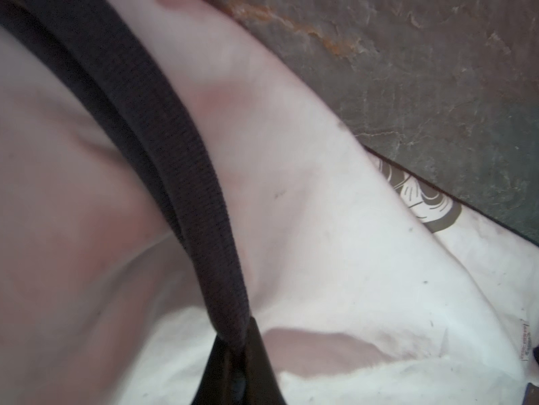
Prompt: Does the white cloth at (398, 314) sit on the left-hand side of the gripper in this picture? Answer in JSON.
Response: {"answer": false}

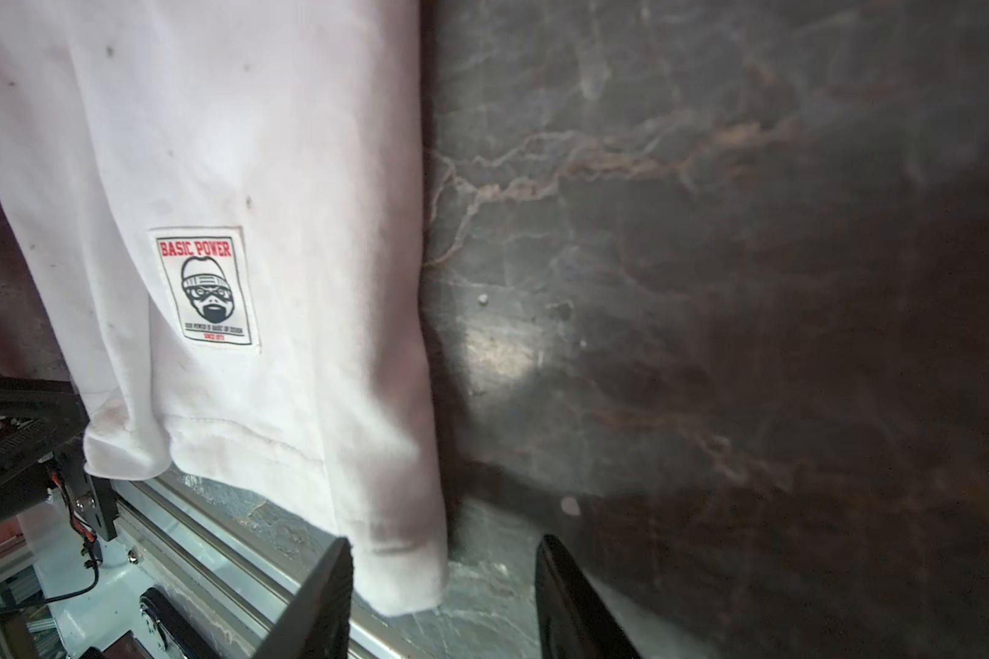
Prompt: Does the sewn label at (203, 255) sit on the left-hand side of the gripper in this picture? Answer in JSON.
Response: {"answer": true}

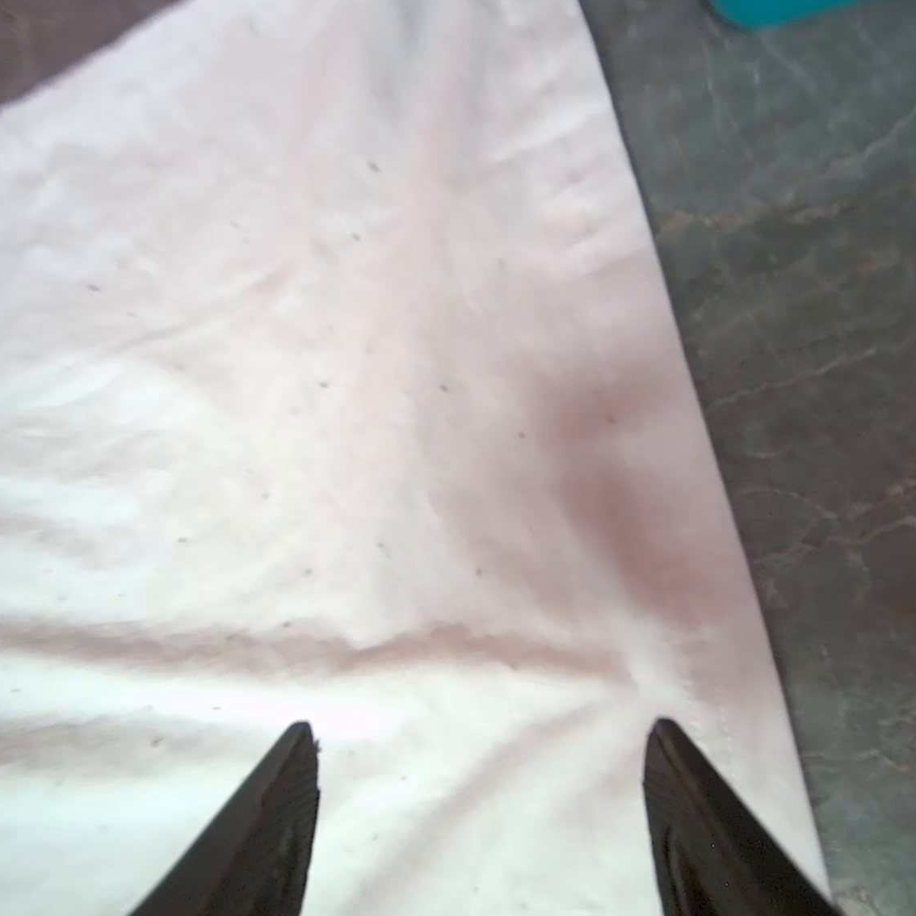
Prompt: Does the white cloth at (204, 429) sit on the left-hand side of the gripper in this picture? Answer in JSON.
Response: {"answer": true}

